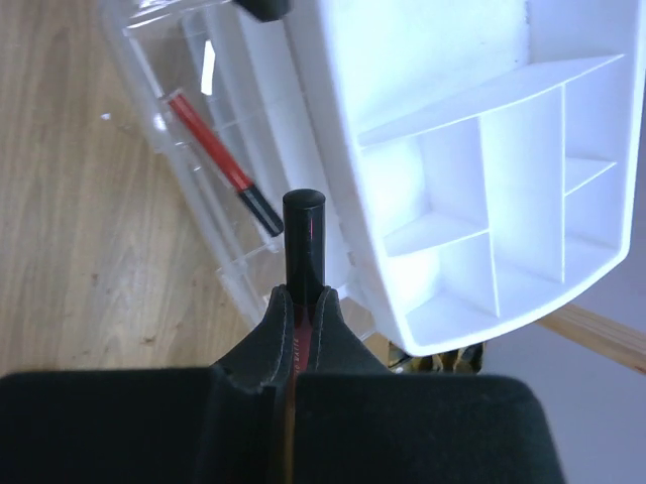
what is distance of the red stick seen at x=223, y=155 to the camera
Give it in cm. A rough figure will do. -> about 23 cm
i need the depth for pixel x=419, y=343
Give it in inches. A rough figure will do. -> about 9 in
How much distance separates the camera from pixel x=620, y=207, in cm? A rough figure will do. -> about 25 cm
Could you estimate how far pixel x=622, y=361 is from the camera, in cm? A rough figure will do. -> about 38 cm
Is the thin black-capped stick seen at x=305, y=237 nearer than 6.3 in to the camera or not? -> yes
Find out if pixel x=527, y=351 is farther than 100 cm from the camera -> no
